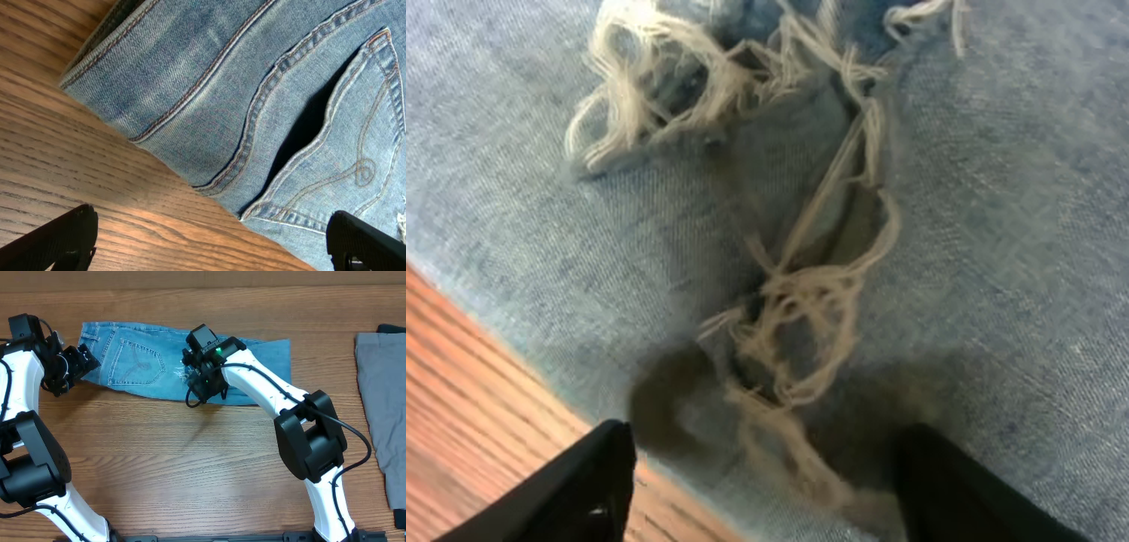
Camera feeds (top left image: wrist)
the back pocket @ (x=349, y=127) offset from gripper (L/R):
right 94 millimeters
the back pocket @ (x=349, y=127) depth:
177 millimeters
